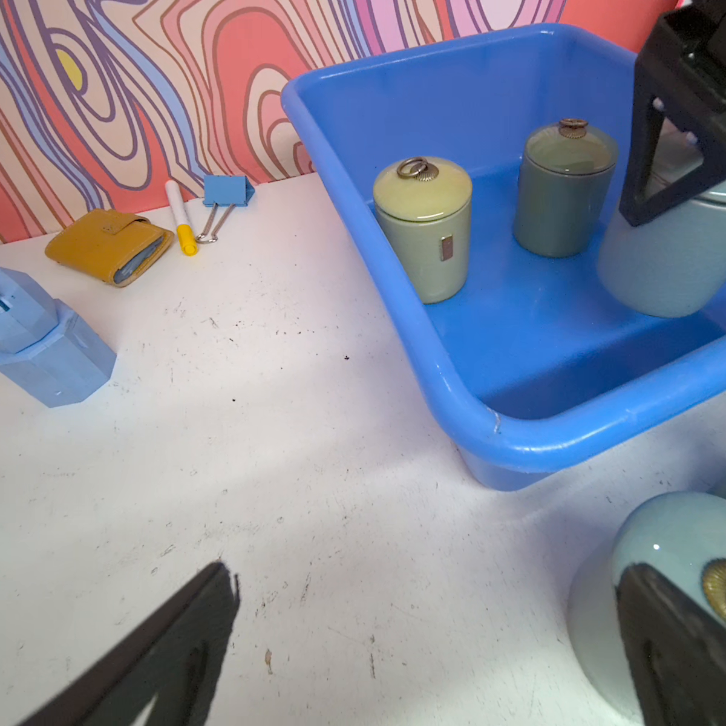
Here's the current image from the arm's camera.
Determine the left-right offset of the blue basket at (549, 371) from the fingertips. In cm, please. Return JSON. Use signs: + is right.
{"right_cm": 9.8}

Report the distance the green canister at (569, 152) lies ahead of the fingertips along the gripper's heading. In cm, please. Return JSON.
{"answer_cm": 31.1}

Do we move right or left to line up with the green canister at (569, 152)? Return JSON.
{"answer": "right"}

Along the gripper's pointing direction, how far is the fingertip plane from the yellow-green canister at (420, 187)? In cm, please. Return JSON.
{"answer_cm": 26.3}

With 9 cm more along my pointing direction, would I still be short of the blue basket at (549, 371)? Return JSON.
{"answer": true}

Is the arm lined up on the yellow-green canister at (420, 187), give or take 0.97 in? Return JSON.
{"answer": false}

